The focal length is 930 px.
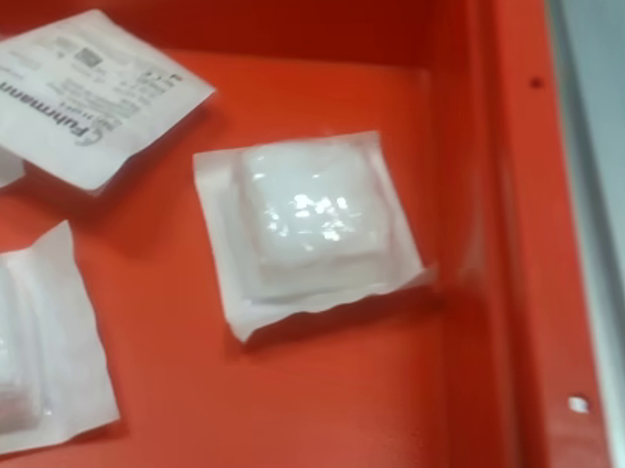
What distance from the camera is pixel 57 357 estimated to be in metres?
0.292

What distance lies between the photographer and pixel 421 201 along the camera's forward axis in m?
0.349

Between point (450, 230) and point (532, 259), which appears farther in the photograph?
point (450, 230)

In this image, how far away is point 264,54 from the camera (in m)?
0.382

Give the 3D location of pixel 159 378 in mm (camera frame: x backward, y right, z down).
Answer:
(-299, -50, 47)

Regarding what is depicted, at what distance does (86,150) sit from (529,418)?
163 millimetres

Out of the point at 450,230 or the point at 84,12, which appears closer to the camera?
the point at 450,230

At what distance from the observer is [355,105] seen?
37.3 cm

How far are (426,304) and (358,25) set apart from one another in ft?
0.384

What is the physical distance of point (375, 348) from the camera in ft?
1.025

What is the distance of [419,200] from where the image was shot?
1.145 feet

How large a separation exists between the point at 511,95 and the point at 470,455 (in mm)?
104

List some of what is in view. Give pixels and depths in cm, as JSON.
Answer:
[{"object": "labelled packet", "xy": [78, 99], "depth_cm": 31.9}, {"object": "puffy bandage", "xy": [314, 220], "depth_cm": 30.5}]

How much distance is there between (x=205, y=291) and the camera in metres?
0.319

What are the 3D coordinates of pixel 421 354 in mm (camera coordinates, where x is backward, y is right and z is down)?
(-313, 36, 40)

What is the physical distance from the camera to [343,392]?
0.993ft

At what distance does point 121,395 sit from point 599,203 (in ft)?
0.627

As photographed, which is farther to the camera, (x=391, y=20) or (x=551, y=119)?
(x=391, y=20)
